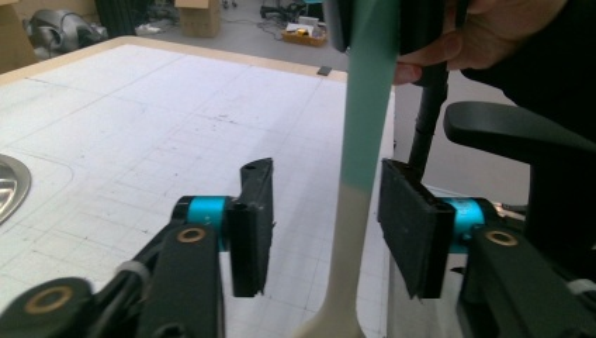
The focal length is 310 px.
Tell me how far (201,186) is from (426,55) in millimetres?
208

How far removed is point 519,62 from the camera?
0.179 meters

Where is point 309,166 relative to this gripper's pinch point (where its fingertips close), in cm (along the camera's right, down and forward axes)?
(0.2, -1.0, 20.0)

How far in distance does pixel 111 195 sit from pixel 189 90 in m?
0.218

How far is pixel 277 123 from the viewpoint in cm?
37.9

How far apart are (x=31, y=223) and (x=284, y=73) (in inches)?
15.31

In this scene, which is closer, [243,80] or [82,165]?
[82,165]

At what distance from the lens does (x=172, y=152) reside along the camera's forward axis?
31.3 cm

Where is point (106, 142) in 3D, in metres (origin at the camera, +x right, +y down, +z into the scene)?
(-0.201, -0.027, 0.317)

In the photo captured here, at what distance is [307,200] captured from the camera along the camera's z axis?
27.4 centimetres

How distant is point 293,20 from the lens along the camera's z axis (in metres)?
3.385

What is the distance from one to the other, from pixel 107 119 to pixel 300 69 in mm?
332

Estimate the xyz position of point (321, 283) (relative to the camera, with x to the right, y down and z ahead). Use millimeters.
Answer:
(16, 79, 209)

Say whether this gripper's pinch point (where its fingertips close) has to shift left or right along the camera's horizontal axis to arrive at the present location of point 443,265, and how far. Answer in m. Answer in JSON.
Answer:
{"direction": "right", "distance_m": 0.027}

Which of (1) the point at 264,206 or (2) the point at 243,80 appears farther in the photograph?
(2) the point at 243,80

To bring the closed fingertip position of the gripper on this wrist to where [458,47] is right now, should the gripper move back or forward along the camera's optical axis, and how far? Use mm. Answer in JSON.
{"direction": "forward", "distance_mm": 50}

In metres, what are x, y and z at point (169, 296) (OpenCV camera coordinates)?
(-0.021, 0.021, 0.051)

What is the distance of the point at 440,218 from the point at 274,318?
0.148 meters

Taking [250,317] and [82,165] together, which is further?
[82,165]

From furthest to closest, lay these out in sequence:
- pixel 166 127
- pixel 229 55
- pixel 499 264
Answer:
pixel 229 55 → pixel 166 127 → pixel 499 264

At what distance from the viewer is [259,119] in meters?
0.383

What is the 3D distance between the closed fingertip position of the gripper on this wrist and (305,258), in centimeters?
12.6

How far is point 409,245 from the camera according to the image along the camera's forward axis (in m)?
0.085

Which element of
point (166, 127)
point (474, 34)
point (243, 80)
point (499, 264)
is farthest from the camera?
point (243, 80)

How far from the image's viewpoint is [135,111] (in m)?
0.372

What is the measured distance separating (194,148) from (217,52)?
1.121ft

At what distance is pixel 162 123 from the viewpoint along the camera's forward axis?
1.168ft
